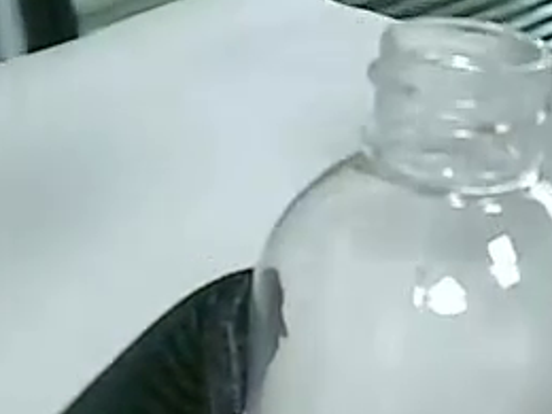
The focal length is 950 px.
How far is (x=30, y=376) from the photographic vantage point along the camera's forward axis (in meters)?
0.400

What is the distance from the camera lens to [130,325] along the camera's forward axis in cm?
41.7

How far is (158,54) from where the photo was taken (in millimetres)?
675

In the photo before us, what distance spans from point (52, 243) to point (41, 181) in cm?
6.5

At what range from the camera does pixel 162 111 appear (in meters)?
0.594

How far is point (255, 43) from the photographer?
676 millimetres

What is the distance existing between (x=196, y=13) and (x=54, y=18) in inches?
3.97

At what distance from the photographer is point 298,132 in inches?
21.63

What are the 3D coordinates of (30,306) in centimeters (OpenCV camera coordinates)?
(-10.4, 4.2, 43.9)

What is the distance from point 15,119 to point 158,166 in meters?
0.117

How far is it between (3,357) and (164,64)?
11.39 inches

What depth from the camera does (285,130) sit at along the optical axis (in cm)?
55.3

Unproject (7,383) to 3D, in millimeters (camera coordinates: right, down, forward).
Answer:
(-102, 68, 399)

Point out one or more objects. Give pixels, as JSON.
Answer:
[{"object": "open bottle", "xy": [459, 105]}]

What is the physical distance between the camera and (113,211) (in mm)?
498
